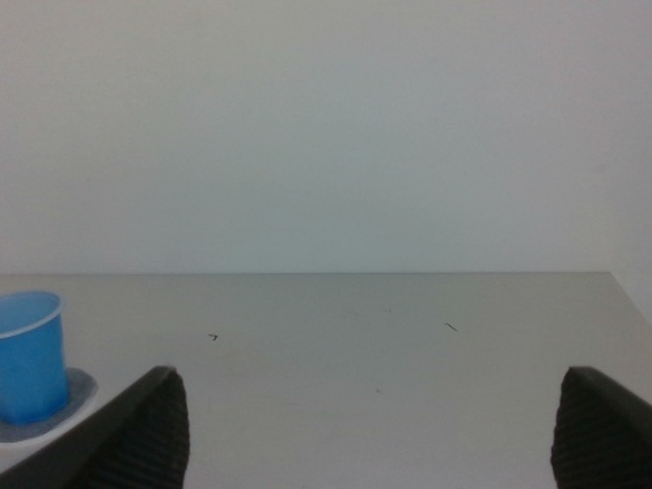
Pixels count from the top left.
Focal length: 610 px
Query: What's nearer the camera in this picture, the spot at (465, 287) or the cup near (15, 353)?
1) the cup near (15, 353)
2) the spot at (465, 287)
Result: 1) the cup near (15, 353)
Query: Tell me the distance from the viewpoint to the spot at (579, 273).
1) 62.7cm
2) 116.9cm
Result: 1) 62.7cm
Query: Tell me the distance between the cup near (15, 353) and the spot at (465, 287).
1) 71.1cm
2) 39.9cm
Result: 2) 39.9cm
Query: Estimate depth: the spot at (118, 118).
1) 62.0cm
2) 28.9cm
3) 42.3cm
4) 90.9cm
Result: 1) 62.0cm
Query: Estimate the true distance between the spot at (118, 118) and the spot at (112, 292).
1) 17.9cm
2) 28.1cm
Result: 1) 17.9cm
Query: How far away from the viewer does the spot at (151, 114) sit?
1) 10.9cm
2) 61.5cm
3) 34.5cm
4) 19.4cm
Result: 2) 61.5cm
